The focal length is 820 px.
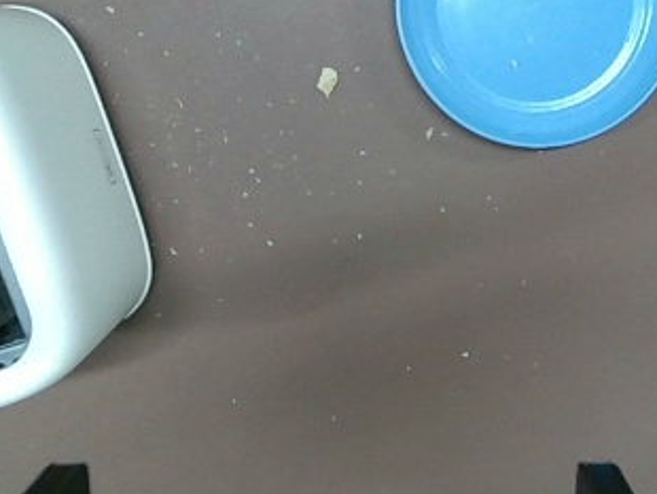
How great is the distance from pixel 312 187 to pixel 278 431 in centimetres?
18.8

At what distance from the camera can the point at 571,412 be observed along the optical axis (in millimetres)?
623

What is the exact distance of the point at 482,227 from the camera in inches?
23.35

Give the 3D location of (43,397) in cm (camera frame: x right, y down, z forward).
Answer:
(-21.0, 11.0, 63.7)

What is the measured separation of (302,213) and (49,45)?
0.202 m

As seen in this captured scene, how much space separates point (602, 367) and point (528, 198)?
143mm

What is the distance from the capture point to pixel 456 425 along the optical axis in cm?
62.9

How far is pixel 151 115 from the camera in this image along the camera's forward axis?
0.583 m

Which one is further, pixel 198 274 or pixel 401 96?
pixel 198 274

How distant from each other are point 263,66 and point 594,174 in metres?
0.249

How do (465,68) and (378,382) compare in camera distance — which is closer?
(465,68)

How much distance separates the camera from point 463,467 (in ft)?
2.091

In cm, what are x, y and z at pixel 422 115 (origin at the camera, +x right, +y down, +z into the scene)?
(6.7, -9.3, 57.6)

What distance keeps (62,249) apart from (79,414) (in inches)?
8.85

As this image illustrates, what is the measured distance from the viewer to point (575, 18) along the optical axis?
1.793 ft

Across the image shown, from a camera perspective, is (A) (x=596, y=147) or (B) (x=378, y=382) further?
(B) (x=378, y=382)

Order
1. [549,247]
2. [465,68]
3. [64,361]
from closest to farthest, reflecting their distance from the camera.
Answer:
[64,361] → [465,68] → [549,247]

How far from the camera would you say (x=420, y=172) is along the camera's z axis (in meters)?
0.586

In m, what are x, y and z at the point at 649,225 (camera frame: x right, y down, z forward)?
(0.236, -0.015, 0.587)

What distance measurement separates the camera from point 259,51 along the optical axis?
1.870 feet

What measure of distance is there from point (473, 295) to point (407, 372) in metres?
0.076

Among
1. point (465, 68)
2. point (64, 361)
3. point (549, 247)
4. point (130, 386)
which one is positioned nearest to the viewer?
point (64, 361)

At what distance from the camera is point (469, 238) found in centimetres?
59.5
